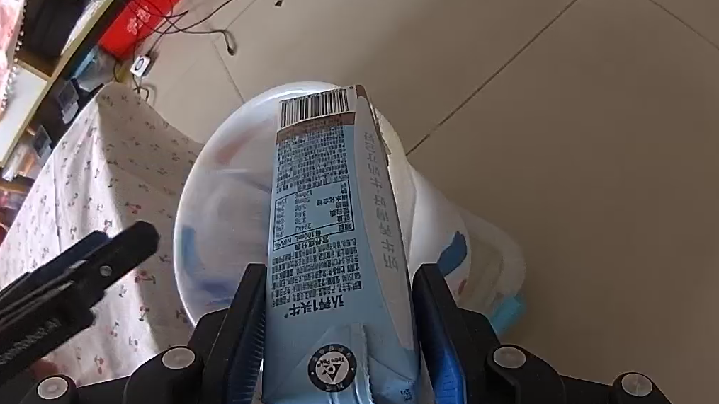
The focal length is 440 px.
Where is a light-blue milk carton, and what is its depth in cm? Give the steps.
Position in the image: (334, 269)
Edges: (267, 274), (408, 258)
Size in pixels = sqrt((408 - 267)^2 + (274 - 258)^2) = 142 px
Real size: about 3.8 cm
Distance = focal length * real size / size in pixels = 440 * 3.8 / 142 = 11.8 cm
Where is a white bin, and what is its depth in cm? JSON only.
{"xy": [214, 177], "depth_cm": 32.5}
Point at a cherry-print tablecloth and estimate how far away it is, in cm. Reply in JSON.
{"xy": [86, 177], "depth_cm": 40.8}
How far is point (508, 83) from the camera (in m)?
0.547
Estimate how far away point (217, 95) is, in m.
0.871
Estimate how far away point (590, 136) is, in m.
0.464
